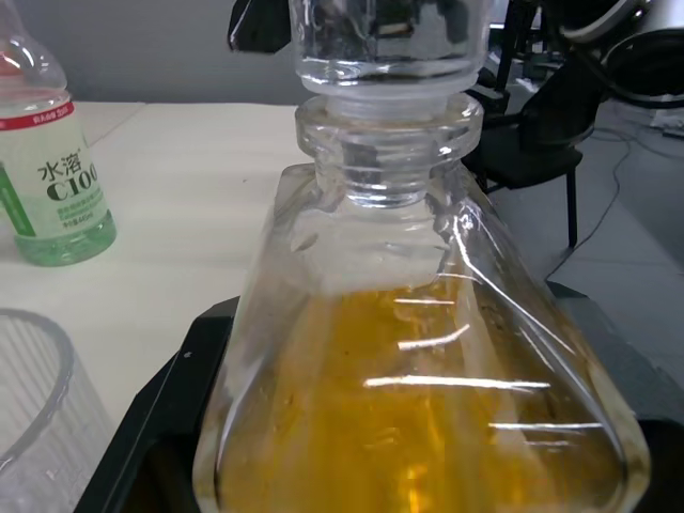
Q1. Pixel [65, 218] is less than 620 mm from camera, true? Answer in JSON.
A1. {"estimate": true}

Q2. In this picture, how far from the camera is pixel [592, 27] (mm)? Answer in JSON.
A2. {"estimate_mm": 276}

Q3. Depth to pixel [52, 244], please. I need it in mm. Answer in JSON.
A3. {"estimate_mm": 281}

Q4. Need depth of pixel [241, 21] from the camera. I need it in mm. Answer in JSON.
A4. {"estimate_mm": 169}

